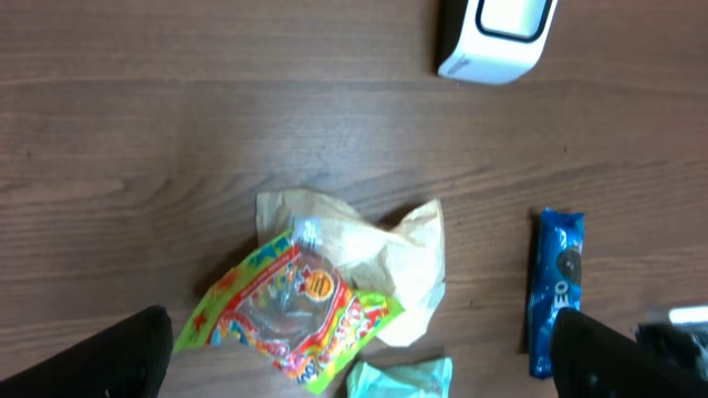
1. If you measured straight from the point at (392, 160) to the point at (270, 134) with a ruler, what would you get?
Approximately 5.0 in
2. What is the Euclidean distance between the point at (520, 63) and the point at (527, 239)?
Approximately 7.8 in
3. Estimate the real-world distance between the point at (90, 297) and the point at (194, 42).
Approximately 9.9 in
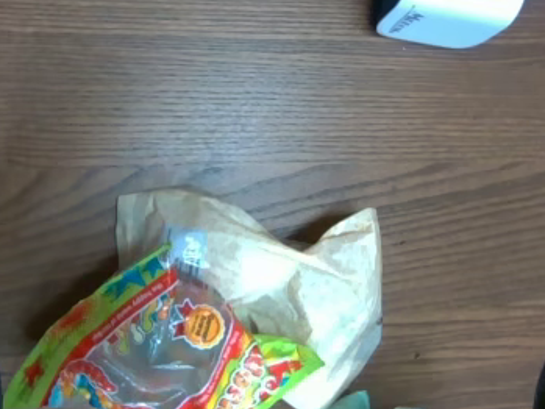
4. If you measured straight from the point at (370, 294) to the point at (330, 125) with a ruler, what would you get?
Approximately 5.0 in
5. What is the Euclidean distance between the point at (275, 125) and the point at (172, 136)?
Approximately 3.0 in
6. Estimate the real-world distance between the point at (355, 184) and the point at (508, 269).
Approximately 6.3 in
